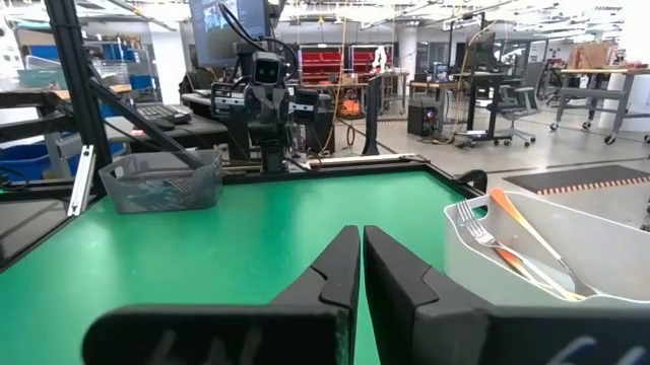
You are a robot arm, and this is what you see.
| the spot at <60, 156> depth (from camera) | 75 in |
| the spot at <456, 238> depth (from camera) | 15 in |
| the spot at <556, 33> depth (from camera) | 184 in |
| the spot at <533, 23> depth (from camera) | 184 in |
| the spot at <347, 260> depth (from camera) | 3 in |
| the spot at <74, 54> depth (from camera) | 23 in |
